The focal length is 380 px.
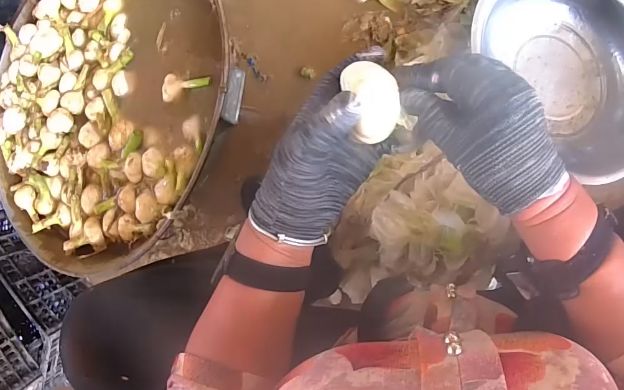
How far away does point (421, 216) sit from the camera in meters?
0.496

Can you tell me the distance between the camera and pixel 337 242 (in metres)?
0.652

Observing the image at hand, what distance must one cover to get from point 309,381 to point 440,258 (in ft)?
1.064

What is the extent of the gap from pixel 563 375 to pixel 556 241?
95 millimetres

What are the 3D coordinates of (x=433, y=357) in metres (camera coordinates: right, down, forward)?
(0.073, 0.097, 0.208)

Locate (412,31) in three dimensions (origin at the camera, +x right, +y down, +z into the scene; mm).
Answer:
(166, -284, 598)

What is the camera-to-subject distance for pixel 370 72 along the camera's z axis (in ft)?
0.849

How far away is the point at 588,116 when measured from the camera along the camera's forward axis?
53.6cm

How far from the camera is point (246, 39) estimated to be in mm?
681

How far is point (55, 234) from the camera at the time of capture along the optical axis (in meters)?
0.674

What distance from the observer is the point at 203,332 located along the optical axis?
0.294 m

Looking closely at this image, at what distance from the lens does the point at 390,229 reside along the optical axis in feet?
1.656

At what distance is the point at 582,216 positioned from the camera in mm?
219

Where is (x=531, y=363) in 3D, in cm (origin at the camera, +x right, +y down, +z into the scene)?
(12.9, 9.6, 18.2)
